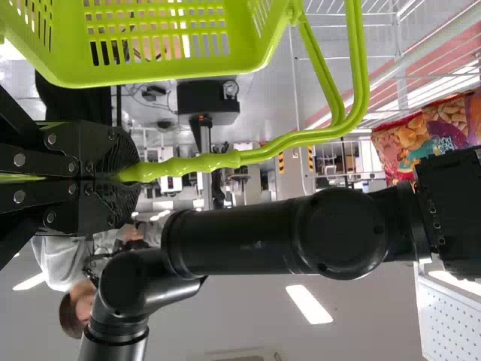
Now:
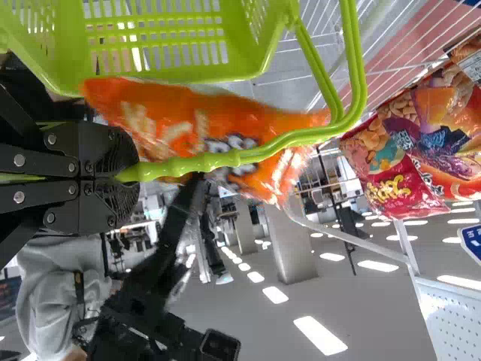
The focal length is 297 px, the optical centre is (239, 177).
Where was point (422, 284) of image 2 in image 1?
[425, 284]
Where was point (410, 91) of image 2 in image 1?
[465, 97]
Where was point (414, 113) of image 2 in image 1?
[464, 122]
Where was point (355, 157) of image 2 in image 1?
[387, 152]
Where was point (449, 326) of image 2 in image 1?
[442, 328]
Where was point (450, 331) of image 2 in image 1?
[443, 332]
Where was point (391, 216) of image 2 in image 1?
hidden
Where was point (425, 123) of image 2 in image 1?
[474, 135]
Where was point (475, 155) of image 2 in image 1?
out of view
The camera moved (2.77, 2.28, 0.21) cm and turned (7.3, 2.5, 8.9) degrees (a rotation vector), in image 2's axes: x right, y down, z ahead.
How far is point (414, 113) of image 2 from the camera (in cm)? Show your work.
In image 1: (464, 122)
Lens distortion: small
Without the rotation = (464, 122) rotated by (-7.3, -2.5, -8.9) degrees = (432, 130)
Parallax in x = 432 - 414 = 18 px
Pixels from centre = 432 - 239 = 193 px
Depth = (focal length × move right - pixels from centre × move ahead) / parallax = (297 × 2.77 - 193 × 0.21) / 18 = (822.69 - 40.53) / 18 = 782.16 / 18 = 43.5 cm
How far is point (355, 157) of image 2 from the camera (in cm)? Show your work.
In image 1: (387, 152)
Lens distortion: small
Without the rotation = (387, 152) rotated by (-7.3, -2.5, -8.9) degrees = (368, 169)
Parallax in x = 368 - 355 = 13 px
Pixels from centre = 368 - 239 = 129 px
Depth = (focal length × move right - pixels from centre × move ahead) / parallax = (297 × 2.77 - 129 × 0.21) / 13 = (822.69 - 27.09) / 13 = 795.6 / 13 = 61.2 cm
